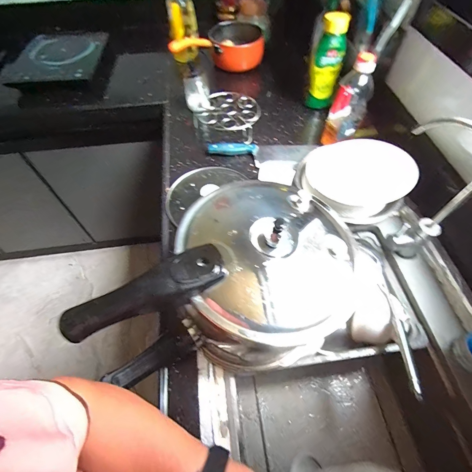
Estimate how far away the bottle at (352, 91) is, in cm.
64.0
